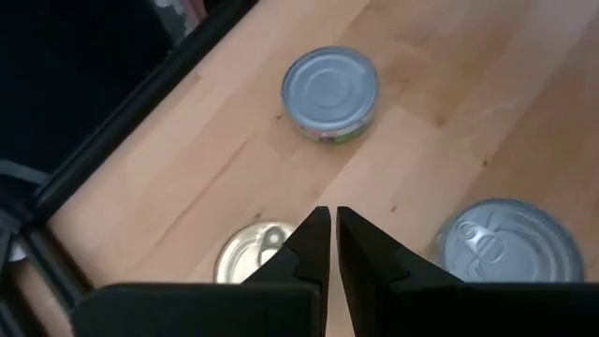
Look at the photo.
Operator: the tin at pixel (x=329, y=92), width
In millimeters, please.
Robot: 85 millimeters
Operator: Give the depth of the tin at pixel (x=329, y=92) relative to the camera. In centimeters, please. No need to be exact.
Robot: 27 centimeters
